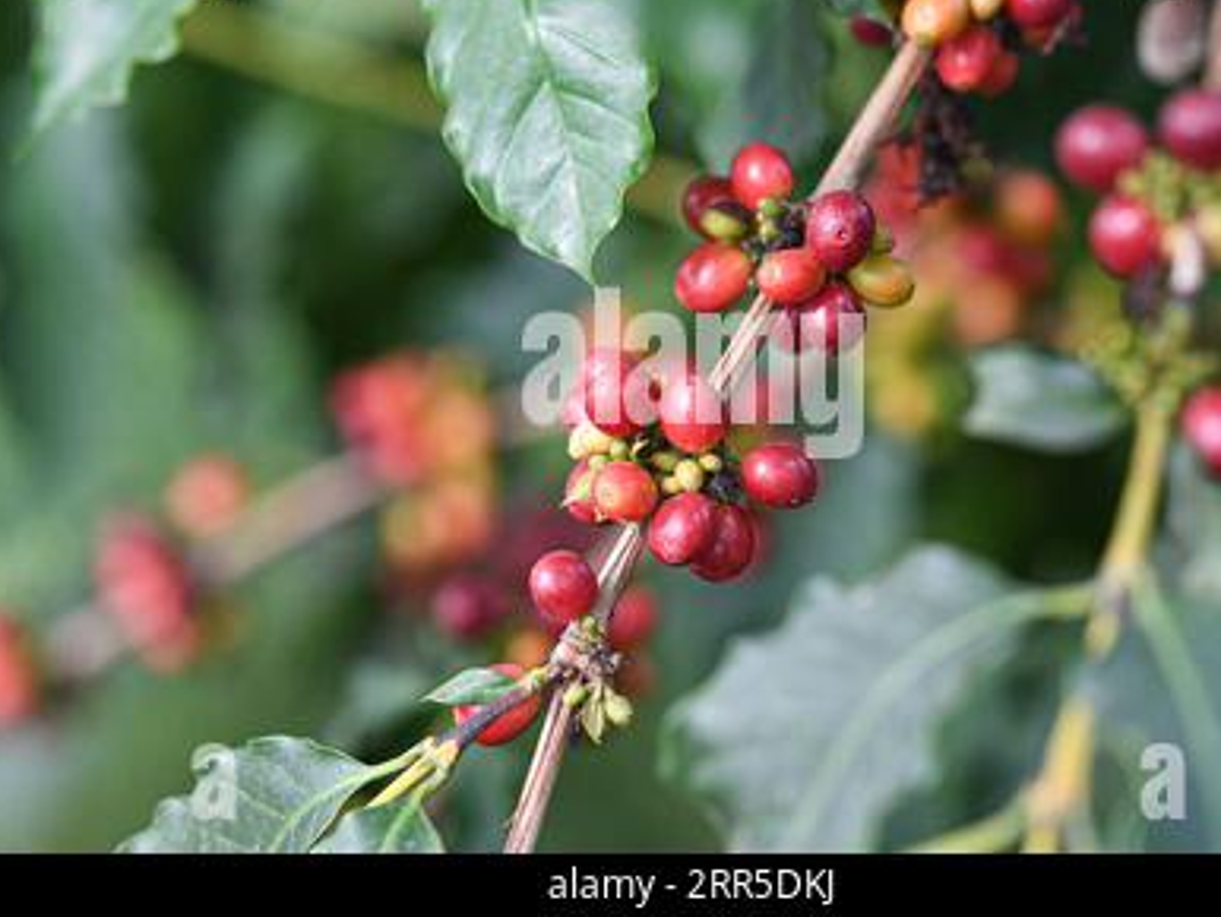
open gripper how much for the large green leaf at column 842, row 703? [meters] Approximately 0.044 metres.
Which is nearest the camera out of the brown twig at column 722, row 381 and the large green leaf at column 842, row 703? The brown twig.
